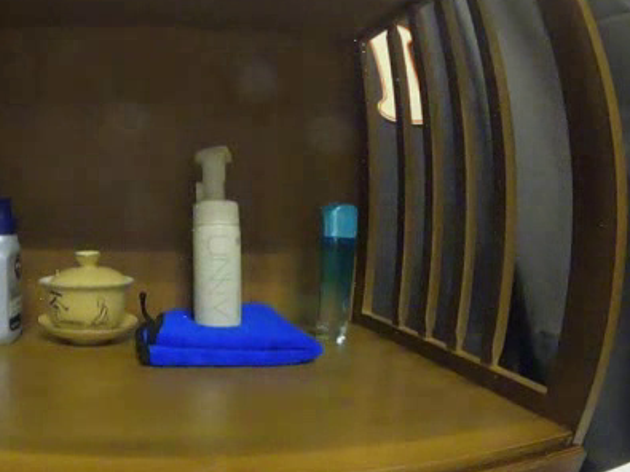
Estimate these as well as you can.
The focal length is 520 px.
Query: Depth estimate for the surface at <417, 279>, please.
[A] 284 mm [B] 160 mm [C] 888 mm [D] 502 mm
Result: [D]
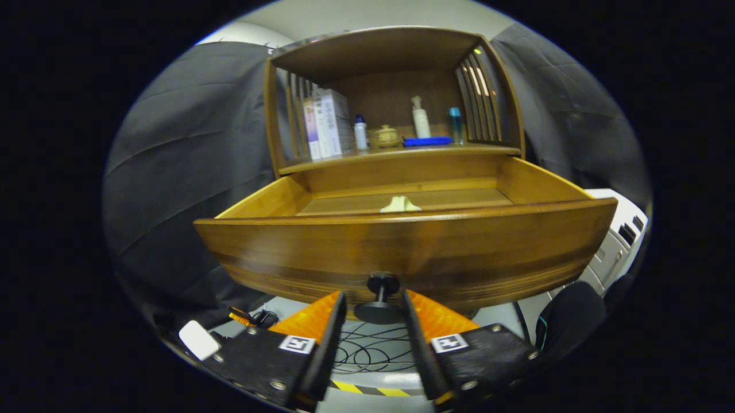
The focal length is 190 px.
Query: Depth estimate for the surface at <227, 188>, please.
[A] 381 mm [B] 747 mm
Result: [B]
